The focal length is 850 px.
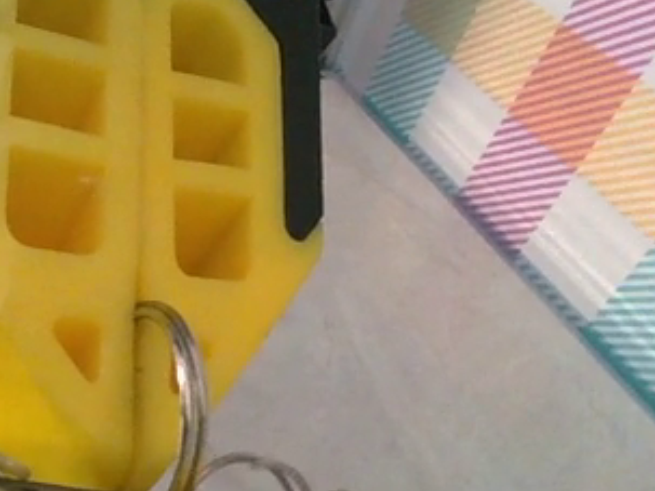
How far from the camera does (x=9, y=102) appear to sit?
0.087 m

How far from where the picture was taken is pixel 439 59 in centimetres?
83.7

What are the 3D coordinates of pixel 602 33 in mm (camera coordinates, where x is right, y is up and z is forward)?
(210, 165, 701)

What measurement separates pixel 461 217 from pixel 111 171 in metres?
0.686

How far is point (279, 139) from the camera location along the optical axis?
0.103 m

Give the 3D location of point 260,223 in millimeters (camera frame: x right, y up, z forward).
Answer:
(-8, 2, 98)

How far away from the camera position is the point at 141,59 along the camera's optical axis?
0.094m

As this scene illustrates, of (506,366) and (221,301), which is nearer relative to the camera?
(221,301)

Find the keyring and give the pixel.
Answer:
(195,379)

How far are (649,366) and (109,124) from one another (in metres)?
0.652

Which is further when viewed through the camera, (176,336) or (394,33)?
(394,33)

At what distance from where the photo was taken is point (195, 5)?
0.329 ft

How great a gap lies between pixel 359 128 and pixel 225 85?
0.736m

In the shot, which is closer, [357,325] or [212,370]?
[212,370]

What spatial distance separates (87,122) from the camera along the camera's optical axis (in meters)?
0.091

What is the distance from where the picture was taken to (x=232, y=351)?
9.3 centimetres

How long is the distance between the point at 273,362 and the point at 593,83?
1.187 ft

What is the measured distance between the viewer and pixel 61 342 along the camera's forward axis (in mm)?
83
